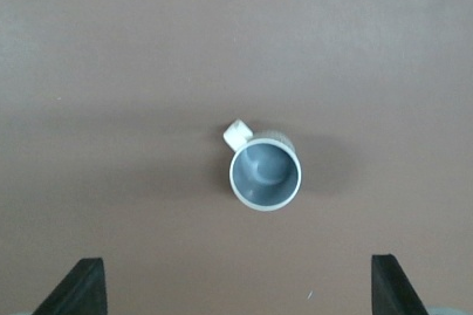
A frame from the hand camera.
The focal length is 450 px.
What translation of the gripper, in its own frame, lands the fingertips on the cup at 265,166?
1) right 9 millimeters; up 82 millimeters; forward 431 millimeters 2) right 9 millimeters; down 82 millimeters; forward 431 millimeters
2)
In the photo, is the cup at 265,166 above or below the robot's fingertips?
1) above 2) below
1)
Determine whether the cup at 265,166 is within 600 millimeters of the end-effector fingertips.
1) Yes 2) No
1)
